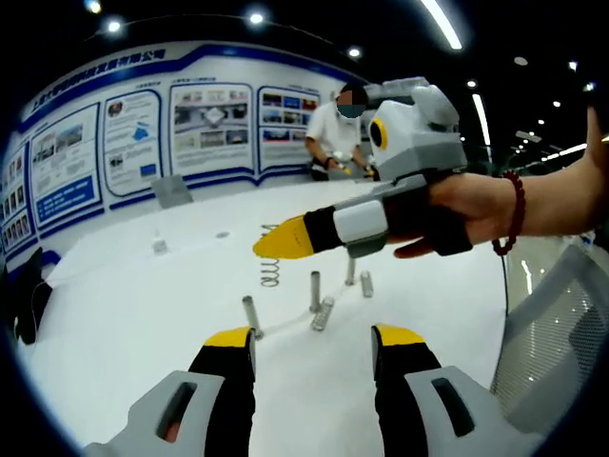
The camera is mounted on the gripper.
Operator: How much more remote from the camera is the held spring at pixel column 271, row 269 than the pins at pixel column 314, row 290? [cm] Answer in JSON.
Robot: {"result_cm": 11.1}
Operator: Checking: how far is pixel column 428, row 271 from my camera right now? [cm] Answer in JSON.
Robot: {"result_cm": 32.2}
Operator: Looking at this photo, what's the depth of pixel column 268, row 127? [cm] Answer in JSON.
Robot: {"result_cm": 217.2}
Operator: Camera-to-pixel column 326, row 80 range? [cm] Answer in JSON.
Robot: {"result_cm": 241.4}
